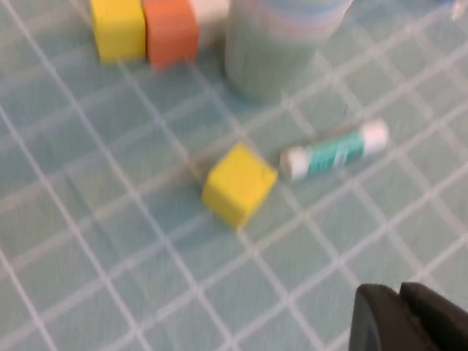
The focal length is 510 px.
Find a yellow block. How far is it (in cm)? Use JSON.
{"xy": [242, 179], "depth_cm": 34.1}
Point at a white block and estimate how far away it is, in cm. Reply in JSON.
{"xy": [210, 1], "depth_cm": 40.2}
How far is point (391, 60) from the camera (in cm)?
44.5
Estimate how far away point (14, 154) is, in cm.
36.5
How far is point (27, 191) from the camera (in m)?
0.356
